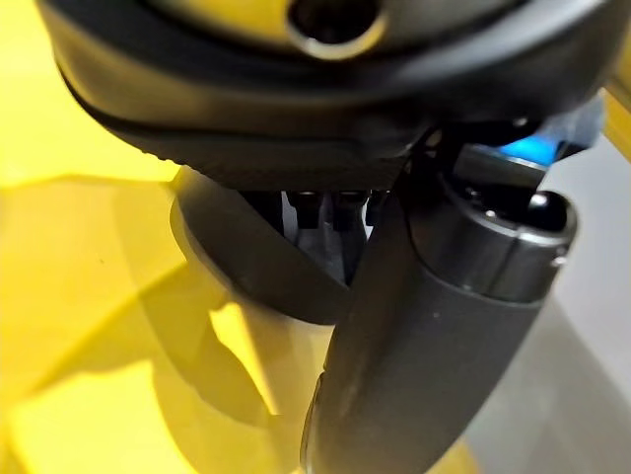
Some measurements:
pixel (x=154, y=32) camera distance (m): 0.041
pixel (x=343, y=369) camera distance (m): 0.083
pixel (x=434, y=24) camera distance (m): 0.040
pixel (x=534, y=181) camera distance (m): 0.057
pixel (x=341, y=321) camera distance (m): 0.086
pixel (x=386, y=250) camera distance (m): 0.068
